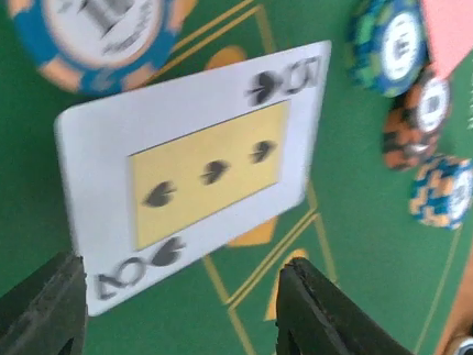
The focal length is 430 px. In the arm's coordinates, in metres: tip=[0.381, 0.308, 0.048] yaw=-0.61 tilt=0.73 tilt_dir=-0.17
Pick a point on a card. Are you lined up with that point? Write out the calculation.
Card: pixel (177, 165)
Where the gripper would land, going straight down: (118, 235)
Error right in the image ≈ 0.020 m
Error up in the image ≈ 0.017 m
Image right, in the arm's axes = (cos(yaw), sin(yaw)) = (cos(-0.61), sin(-0.61)) = (0.820, -0.573)
Image up, in the arm's axes = (-sin(yaw), cos(yaw)) = (0.573, 0.820)
Move = error right · image right + error up · image up = 0.020 · (0.820, -0.573) + 0.017 · (0.573, 0.820) = (0.026, 0.002) m
Target = tip + move = (0.381, 0.308) + (0.026, 0.002) = (0.407, 0.310) m
Distance to move = √(0.026² + 0.002²) = 0.026 m
Lined up (within 0.02 m)? 0.026 ≥ 0.02, so no
